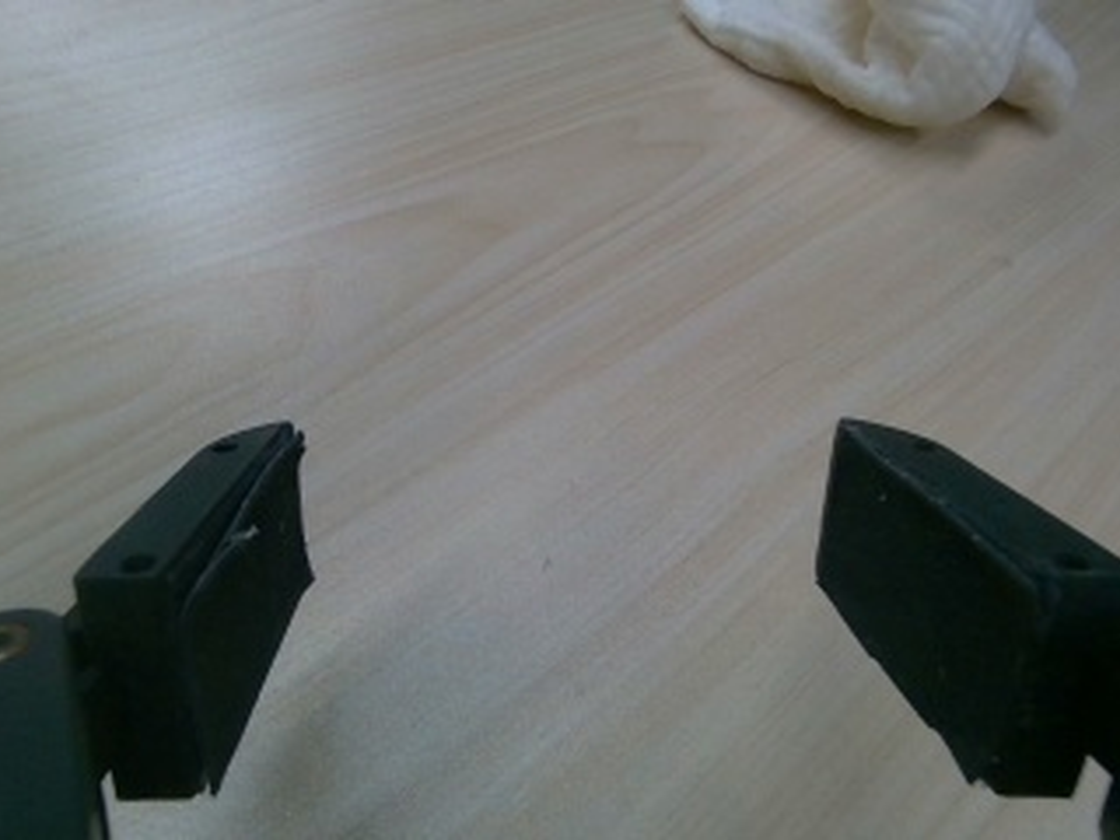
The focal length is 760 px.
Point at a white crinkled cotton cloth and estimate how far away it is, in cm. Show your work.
Position in the image: (915, 61)
Edges: (747, 63), (1072, 63)
Size in the image = 1072 − 747 = 325 px
Real size ≈ 10.7 cm
Distance = focal length × real size ÷ size in the image = 760 × 10.7 ÷ 325 = 25.0 cm
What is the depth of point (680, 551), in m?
0.15
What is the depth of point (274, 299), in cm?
18.0
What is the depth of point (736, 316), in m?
0.19
